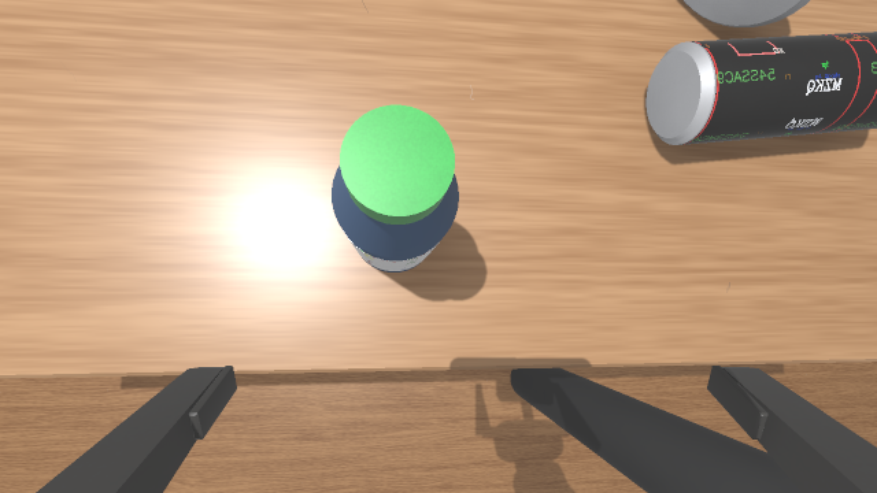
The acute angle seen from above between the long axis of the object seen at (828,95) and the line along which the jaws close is 7°.
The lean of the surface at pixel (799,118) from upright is 30°.
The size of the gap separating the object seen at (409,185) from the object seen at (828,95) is 137 mm.
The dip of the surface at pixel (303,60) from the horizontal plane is 0°.
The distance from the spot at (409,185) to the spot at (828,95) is 241 mm.
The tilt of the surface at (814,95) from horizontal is 33°.
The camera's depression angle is 81°.
